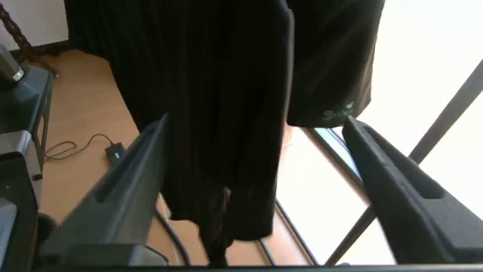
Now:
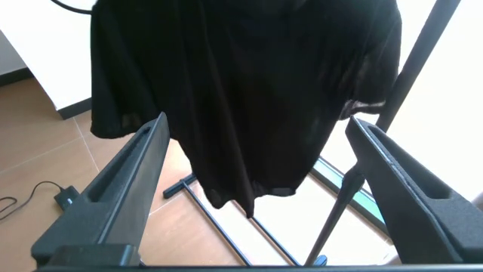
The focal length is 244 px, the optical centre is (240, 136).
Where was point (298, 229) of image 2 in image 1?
[325, 230]
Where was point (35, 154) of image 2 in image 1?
[96, 110]
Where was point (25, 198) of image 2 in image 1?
[82, 145]
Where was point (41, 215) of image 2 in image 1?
[92, 163]
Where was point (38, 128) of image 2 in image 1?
[103, 87]
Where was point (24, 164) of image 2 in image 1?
[86, 116]
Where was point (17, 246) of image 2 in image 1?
[71, 184]
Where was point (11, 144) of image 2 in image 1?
[80, 98]
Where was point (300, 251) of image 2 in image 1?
[323, 253]
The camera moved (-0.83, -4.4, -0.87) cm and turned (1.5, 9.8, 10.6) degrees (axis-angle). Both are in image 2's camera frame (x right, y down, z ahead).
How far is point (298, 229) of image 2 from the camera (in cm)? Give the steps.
In image 1: (325, 230)
Lens distortion: small
Corrected for the turn = (325, 230) rotated by (-1.5, -9.8, -10.6) degrees = (297, 220)
Parallax in y = 220 - 229 = -9 px, too small to triangulate
Depth: about 114.2 cm
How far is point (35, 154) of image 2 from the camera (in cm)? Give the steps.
In image 1: (96, 110)
Lens distortion: small
Corrected for the turn = (96, 110) rotated by (-1.5, -9.8, -10.6) degrees = (31, 148)
Parallax in y = 148 - 154 = -6 px, too small to triangulate
Depth: about 150.9 cm
